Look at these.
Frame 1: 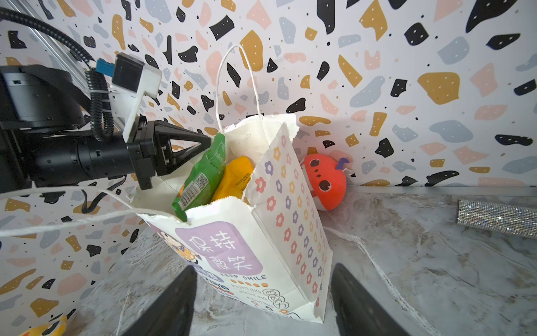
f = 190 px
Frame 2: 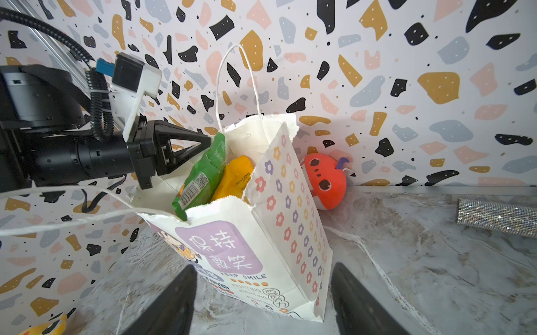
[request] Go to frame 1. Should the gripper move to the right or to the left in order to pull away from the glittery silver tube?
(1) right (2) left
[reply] (2)
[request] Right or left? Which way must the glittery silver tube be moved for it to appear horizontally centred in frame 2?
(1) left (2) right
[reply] (1)
